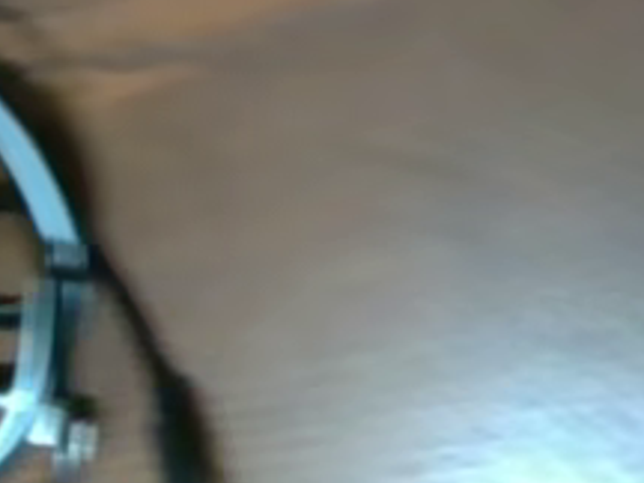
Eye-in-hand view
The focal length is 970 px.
Estimate the true distance between the spot at pixel (x=493, y=359) and the spot at pixel (x=22, y=290). Give it in cm.
=> 13.7 cm
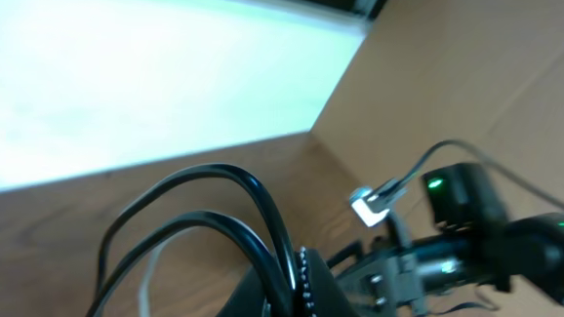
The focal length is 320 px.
Estimate the true distance between the spot at pixel (x=116, y=113) and the spot at pixel (x=380, y=17). Give it in cm.
=> 72.5 cm
